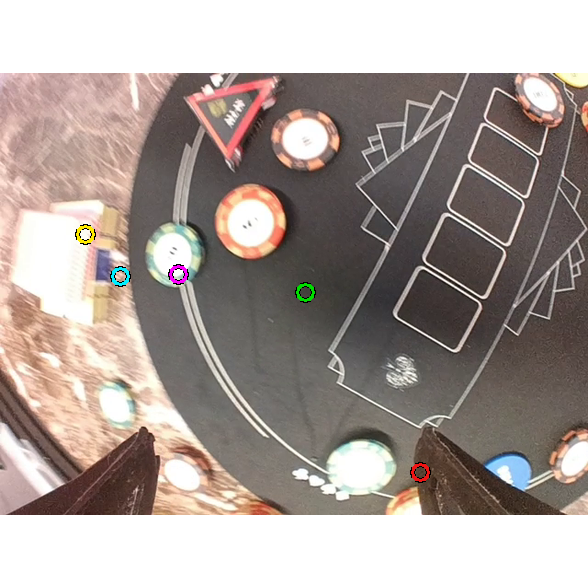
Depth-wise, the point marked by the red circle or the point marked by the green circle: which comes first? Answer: The point marked by the red circle.
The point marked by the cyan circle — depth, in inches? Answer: The camera is 8.4in from the point marked by the cyan circle.
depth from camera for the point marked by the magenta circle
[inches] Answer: 7.6in from the camera.
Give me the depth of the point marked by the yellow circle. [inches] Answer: Close to 7.3in.
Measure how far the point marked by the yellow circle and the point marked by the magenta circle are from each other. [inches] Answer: About 3.0in, straight-line.
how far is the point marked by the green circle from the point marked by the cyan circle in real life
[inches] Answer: I get 5.5in.
